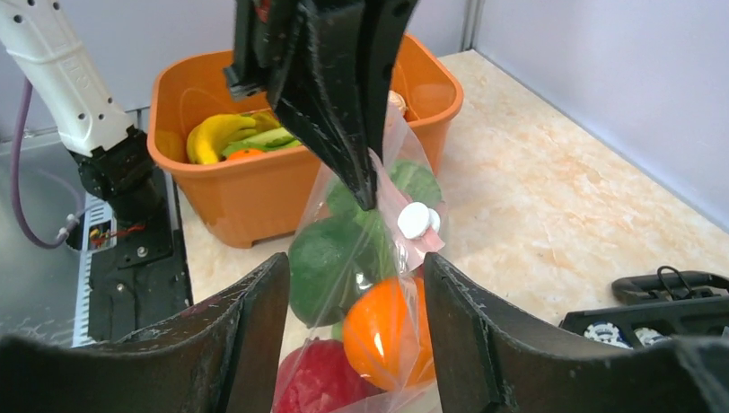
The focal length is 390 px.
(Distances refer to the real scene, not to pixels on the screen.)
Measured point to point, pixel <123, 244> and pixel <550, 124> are 73.9 centimeters apart.
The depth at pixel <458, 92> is 48.3 centimeters.
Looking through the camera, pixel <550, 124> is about 72.3 centimeters away.
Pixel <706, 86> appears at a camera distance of 53.7 centimeters.
